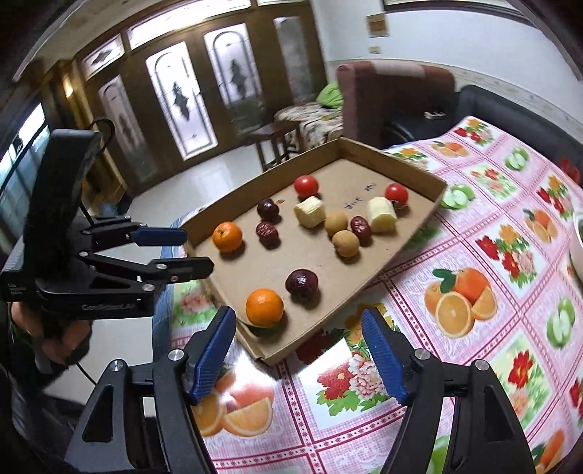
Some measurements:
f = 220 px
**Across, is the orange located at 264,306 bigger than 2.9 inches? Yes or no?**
no

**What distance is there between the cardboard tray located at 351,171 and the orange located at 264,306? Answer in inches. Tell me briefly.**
approx 10.3 inches

